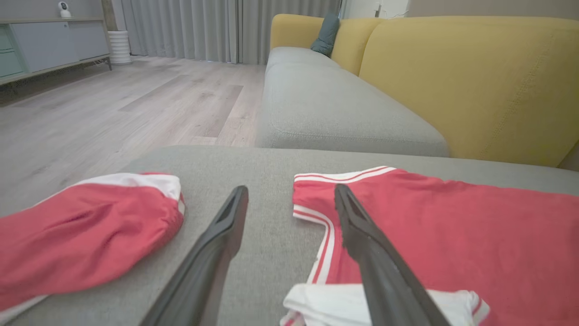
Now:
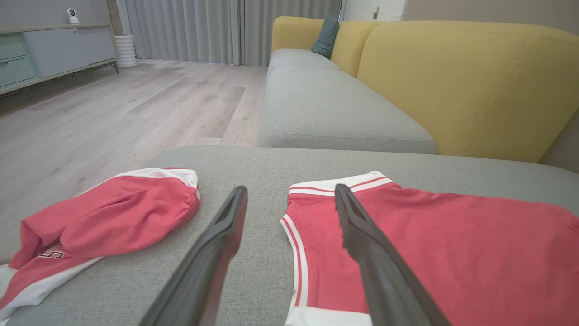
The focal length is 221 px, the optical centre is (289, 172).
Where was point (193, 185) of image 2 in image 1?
[175, 196]
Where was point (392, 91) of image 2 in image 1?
[398, 89]
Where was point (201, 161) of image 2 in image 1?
[189, 164]
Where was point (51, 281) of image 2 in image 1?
out of view
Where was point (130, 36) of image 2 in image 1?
[125, 32]
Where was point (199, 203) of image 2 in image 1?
[181, 219]
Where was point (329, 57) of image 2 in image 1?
[329, 55]
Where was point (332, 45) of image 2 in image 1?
[332, 43]
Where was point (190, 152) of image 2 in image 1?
[177, 153]
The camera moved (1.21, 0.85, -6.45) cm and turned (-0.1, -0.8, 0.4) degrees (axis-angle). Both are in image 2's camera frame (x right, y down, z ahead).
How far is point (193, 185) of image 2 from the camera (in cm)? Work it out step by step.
In image 1: (175, 196)
Lens distortion: small
With the camera's turn undone = (175, 196) rotated by (0.1, 0.8, -0.4) degrees = (179, 196)
Parallax in x = 179 − 193 = -14 px
Pixels from centre = 179 − 289 = -110 px
Depth = (focal length × move right − pixels from centre × move ahead) / parallax = (221 × 1.21 − (-110) × (-6.45)) / (-14) = (267.41 − 709.5) / (-14) = -442.09 / (-14) = 31.6 cm
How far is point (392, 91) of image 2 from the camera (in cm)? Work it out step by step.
In image 1: (398, 89)
Lens distortion: small
With the camera's turn undone = (398, 89) rotated by (0.1, 0.8, -0.4) degrees = (401, 87)
Parallax in x = 401 − 392 = 9 px, too small to triangulate
Depth ≈ 106.2 cm
